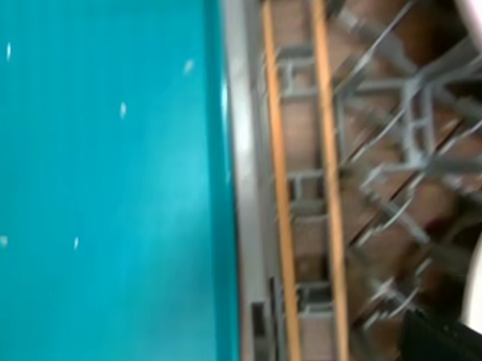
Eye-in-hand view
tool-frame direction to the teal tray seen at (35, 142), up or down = down
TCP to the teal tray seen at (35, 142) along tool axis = 8.8 inches
